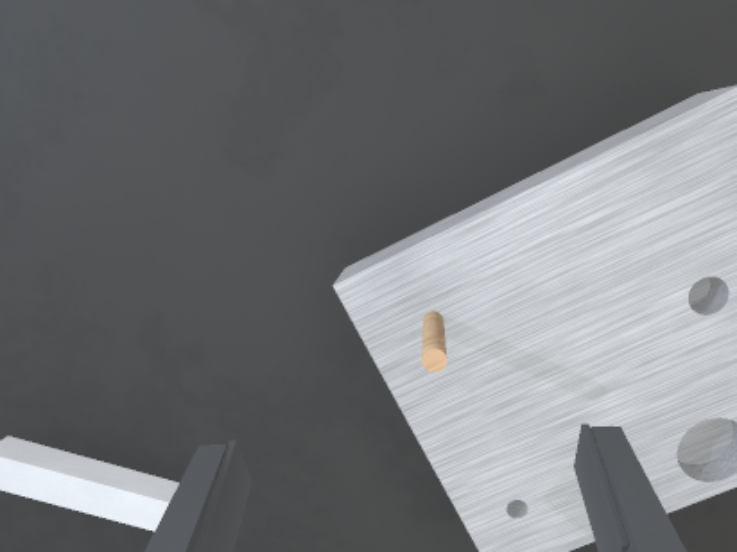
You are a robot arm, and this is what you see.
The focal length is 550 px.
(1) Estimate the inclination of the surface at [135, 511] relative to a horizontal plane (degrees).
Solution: 0
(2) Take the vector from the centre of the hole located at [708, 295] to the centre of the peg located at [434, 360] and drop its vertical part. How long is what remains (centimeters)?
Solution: 9.4
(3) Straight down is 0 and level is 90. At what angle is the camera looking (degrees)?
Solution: 14
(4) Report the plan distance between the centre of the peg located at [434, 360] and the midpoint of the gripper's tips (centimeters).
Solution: 1.5
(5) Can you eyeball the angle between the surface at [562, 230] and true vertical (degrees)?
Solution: 90
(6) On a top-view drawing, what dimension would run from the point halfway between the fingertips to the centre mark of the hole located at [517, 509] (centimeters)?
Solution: 7.4
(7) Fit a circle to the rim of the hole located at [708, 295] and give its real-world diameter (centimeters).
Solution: 1.4
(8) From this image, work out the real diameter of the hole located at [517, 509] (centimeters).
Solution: 0.8
